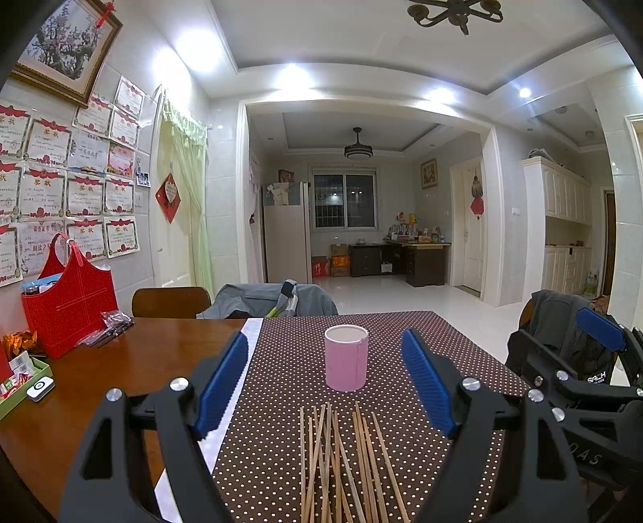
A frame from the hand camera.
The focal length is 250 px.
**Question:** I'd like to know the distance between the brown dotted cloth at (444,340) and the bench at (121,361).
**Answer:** 0.87 metres

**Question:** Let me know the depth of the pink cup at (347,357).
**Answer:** 0.41 metres

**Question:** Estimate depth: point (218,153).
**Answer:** 2.16 metres

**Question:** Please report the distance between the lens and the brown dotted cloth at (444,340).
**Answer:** 0.59 metres

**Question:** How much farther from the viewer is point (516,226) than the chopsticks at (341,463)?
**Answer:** 2.27 metres

